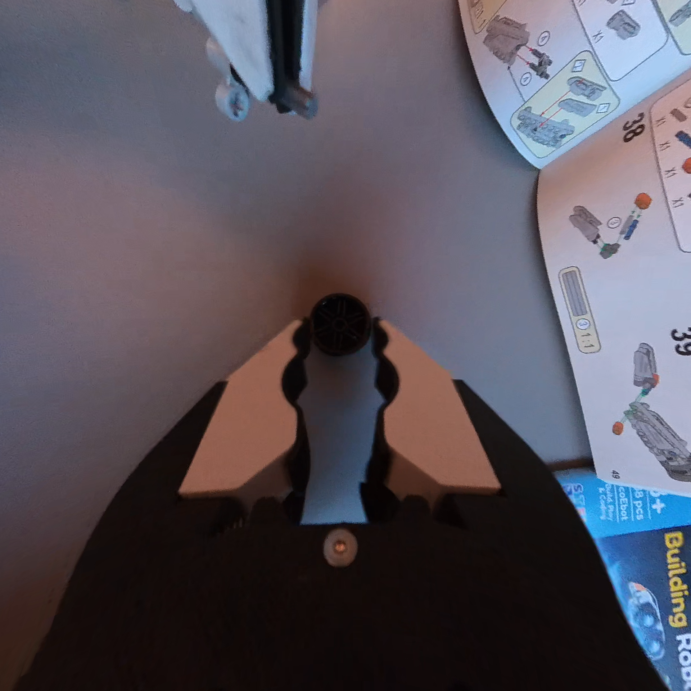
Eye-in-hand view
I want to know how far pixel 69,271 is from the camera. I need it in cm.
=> 14.8 centimetres
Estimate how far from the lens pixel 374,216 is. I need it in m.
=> 0.164 metres
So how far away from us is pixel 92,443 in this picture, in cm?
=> 14.4 centimetres
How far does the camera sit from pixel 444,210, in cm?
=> 16.8 centimetres
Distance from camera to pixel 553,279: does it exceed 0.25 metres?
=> nope
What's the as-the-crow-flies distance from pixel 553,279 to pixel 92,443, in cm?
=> 25.8 centimetres
